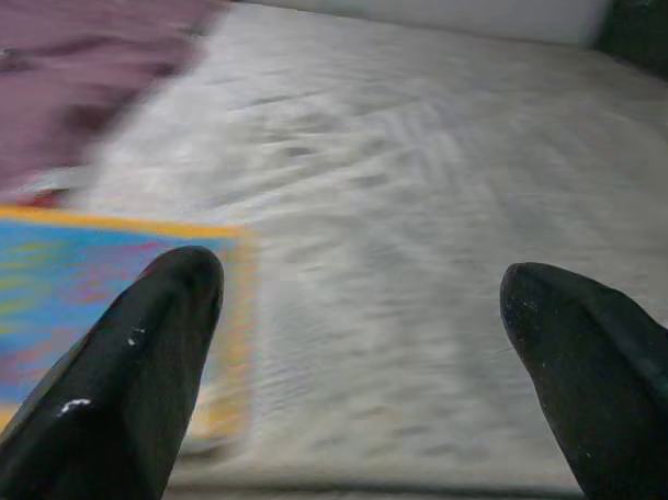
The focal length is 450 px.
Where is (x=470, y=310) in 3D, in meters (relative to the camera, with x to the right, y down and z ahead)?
(0.094, 0.042, 0.310)

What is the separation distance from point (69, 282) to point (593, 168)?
592 mm

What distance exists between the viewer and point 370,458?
21.7 centimetres

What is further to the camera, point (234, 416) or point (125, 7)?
point (125, 7)

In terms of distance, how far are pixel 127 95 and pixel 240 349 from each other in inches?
15.74

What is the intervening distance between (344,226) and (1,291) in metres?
0.238

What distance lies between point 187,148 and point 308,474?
0.359 m

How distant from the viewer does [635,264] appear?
0.389 metres

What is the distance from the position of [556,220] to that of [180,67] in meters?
0.570

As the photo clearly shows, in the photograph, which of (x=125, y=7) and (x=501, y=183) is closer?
(x=501, y=183)

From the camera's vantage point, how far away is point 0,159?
1.120 feet

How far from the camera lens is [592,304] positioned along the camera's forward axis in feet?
0.242

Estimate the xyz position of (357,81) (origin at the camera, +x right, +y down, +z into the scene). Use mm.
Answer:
(40, -294, 776)

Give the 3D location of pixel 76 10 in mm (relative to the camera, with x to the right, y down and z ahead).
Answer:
(-472, -439, 813)

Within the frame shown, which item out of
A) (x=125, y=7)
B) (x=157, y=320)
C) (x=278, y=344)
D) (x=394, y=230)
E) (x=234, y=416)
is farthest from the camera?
(x=125, y=7)

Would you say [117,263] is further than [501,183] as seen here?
No

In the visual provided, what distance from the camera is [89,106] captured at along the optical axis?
1.449 ft

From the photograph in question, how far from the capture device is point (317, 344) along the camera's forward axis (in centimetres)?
26.9

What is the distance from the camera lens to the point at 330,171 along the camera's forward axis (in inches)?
18.21

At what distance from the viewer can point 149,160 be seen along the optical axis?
43.3 centimetres

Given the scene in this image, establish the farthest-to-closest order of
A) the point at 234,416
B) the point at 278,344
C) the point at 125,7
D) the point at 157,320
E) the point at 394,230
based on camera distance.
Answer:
the point at 125,7 > the point at 394,230 > the point at 278,344 > the point at 234,416 > the point at 157,320

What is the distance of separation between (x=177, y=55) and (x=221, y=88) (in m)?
0.135

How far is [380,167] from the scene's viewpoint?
48.4cm
